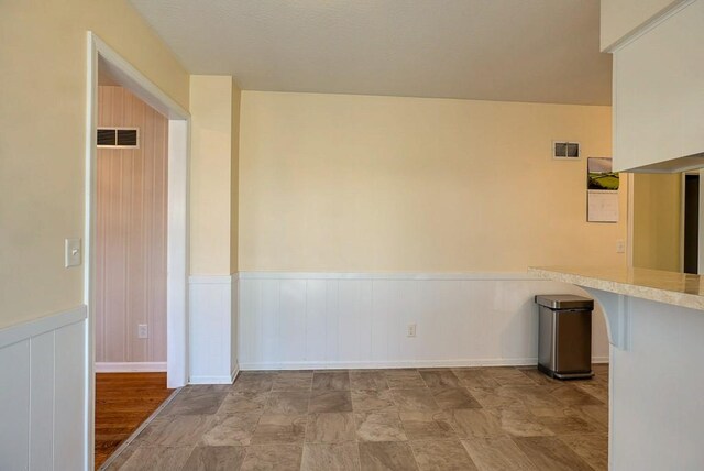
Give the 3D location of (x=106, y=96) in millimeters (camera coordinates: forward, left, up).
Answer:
(3037, 2225, 1260)

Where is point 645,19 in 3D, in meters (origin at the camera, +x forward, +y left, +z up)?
(1.36, -1.19, 0.88)

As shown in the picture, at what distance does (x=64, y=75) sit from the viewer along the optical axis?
1.43 meters

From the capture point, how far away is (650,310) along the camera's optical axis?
1.40m

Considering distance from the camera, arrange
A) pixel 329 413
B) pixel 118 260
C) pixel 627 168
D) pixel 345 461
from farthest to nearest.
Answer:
pixel 118 260
pixel 329 413
pixel 345 461
pixel 627 168

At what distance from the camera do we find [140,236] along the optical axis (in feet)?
10.1

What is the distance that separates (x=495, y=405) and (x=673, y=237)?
2623 millimetres

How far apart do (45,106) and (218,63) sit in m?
1.48

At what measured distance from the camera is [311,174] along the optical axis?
3.11 m

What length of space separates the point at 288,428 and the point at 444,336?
5.50ft

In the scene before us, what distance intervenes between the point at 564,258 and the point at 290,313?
270 centimetres

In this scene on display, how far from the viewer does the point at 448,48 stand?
2.31 metres

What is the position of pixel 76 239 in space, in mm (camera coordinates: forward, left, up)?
(1514, 1243, -17)

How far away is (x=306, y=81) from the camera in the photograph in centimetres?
287

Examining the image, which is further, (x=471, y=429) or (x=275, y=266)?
(x=275, y=266)

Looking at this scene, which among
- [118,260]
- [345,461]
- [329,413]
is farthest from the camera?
[118,260]

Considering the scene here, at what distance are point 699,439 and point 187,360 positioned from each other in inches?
120

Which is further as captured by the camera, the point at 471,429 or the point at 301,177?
the point at 301,177

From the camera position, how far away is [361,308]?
3.14 m

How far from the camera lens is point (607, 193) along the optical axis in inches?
130

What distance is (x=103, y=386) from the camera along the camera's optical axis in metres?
2.79

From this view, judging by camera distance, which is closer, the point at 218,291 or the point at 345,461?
the point at 345,461

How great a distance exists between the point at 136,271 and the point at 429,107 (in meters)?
3.11
